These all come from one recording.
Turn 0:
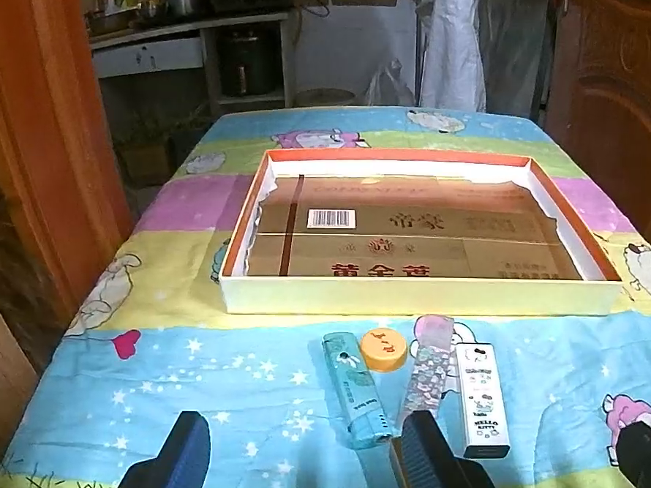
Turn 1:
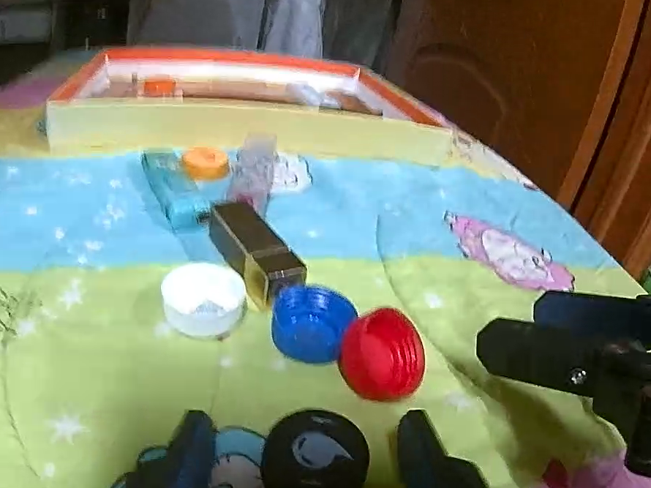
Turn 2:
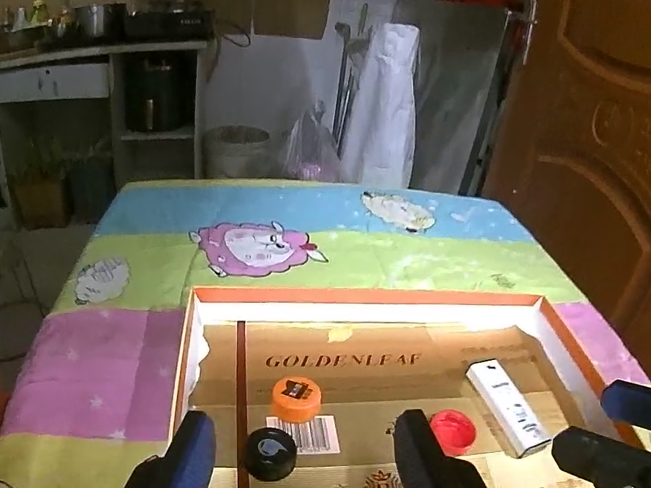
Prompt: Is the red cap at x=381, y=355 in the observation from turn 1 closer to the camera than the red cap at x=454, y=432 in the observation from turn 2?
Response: Yes

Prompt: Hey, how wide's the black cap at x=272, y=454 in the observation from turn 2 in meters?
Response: Approx. 0.029 m

